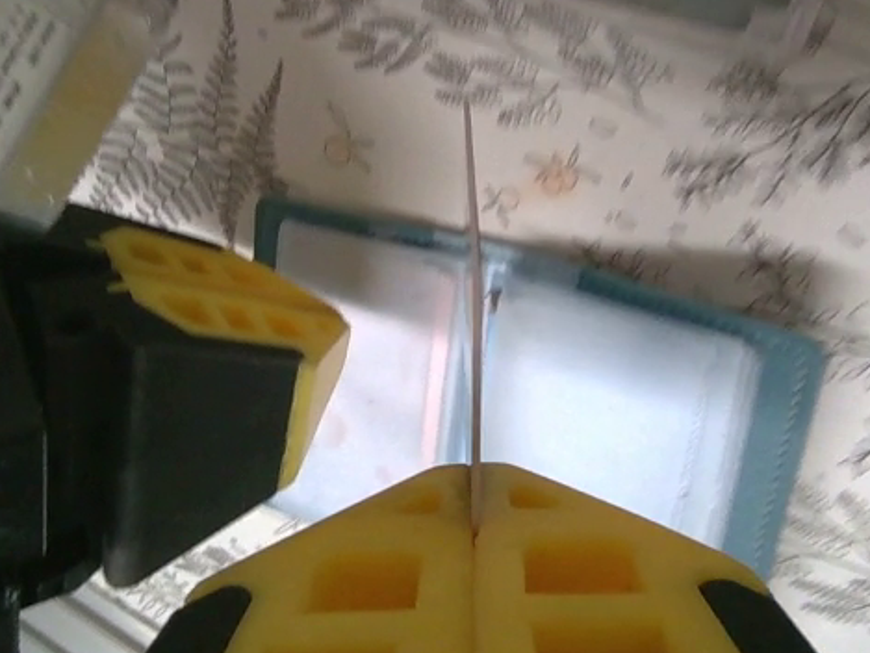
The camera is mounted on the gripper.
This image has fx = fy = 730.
Q: What is the projected distance from the fingertips to the card holder at pixel 626,392 along the approach direction?
A: about 75 mm
Q: How far left/right must the TCP travel to sit in line with the card holder at pixel 626,392?
A: right 40 mm
